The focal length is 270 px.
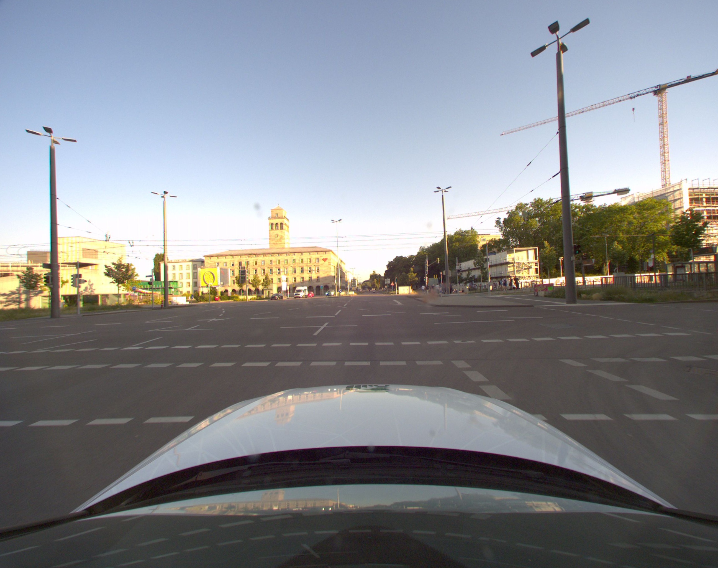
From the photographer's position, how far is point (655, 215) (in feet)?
186

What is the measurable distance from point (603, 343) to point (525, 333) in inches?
66.9

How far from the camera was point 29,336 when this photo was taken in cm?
1112

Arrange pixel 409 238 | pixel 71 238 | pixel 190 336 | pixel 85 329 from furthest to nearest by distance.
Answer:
1. pixel 71 238
2. pixel 409 238
3. pixel 85 329
4. pixel 190 336

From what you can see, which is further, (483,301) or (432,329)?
(483,301)

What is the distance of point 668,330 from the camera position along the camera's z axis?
7379mm

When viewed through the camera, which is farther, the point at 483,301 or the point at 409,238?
the point at 409,238

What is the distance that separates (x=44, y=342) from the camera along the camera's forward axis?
30.7ft

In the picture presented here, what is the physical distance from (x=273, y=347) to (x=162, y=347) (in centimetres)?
328

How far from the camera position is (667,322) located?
8.61 meters

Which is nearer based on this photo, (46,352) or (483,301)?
(46,352)

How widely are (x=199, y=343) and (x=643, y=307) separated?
18030 millimetres

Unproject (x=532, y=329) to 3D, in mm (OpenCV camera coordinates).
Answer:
(5097, 1416, 8108)

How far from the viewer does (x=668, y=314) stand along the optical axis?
996 cm

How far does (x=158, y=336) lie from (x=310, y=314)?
23.1 ft

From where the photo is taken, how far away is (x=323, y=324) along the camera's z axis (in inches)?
428

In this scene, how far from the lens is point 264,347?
22.9 feet

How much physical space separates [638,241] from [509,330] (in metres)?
72.4

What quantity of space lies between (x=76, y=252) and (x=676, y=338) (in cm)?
7623

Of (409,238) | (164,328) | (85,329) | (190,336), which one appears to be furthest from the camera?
(409,238)

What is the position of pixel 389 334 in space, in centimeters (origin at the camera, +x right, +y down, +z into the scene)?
(78, 158, 829)

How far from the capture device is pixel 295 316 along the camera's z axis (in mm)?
14748

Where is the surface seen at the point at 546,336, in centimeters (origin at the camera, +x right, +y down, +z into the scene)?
(497, 144, 731)
